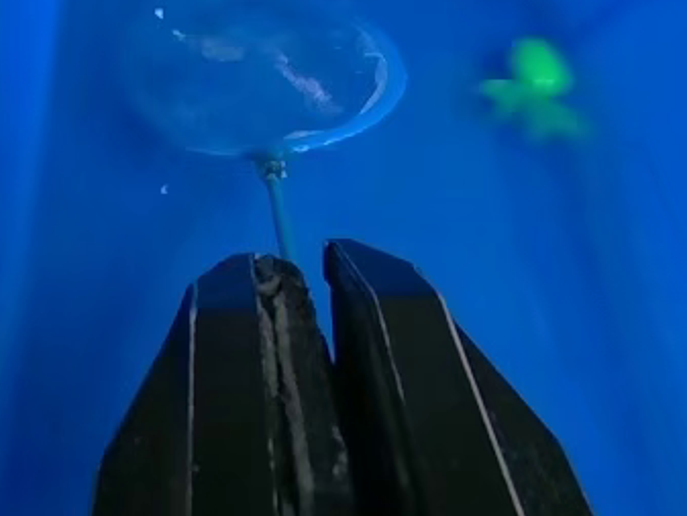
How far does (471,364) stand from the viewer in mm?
71

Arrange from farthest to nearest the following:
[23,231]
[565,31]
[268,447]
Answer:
[565,31] > [23,231] > [268,447]

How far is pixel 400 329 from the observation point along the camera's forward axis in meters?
0.07

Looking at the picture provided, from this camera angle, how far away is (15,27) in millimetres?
123

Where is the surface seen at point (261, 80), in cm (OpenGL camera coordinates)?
(-1.9, 4.1, -18.2)

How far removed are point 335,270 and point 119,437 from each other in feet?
0.10

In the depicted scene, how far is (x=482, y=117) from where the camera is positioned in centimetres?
23.8

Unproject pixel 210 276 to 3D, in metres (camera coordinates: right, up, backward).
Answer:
(-0.014, -0.002, -0.081)

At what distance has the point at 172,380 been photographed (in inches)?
2.61

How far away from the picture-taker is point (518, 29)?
0.26 metres

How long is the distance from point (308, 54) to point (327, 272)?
113mm

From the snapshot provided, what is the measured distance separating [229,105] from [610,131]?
127 millimetres

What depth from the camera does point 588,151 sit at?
0.821ft

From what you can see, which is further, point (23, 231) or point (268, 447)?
point (23, 231)

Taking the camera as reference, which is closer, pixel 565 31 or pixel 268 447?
pixel 268 447

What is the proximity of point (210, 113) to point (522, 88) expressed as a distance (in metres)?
0.11

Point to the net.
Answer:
[257, 74]

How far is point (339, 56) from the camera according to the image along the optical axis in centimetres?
19.2
